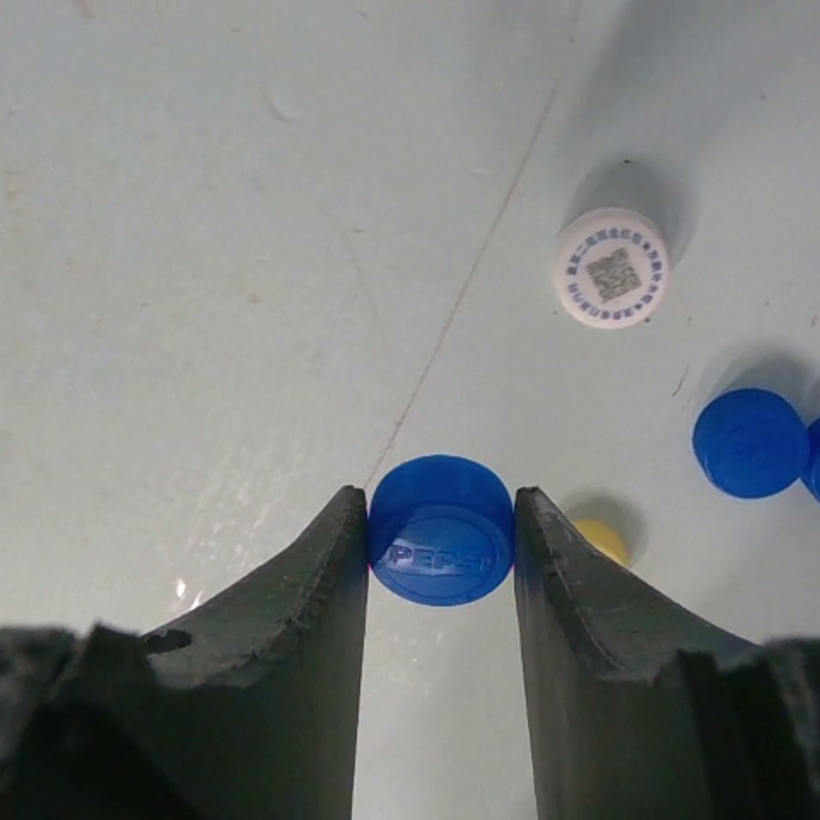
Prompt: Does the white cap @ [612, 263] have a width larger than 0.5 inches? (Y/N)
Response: Y

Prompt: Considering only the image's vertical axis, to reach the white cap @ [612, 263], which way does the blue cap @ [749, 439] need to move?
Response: Up

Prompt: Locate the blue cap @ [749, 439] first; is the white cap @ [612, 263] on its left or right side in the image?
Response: Left

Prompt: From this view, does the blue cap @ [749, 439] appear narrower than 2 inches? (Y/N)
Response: Y

